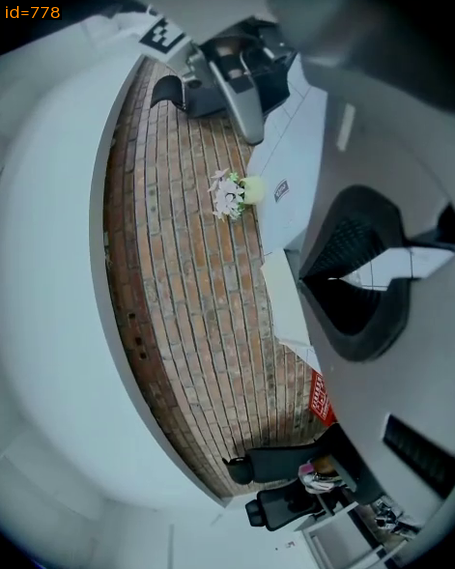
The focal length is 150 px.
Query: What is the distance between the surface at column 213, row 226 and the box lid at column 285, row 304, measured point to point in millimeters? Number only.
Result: 439
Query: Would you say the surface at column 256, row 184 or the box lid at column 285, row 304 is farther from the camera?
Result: surface at column 256, row 184
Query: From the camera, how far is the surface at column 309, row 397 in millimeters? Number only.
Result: 719
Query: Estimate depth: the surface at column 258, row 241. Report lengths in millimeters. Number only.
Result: 631
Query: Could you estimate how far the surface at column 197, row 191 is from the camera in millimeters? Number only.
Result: 586
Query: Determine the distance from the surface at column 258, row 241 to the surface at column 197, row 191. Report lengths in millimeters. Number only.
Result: 358
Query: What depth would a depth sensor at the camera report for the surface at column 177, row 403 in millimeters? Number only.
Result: 621
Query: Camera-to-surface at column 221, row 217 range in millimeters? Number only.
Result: 569
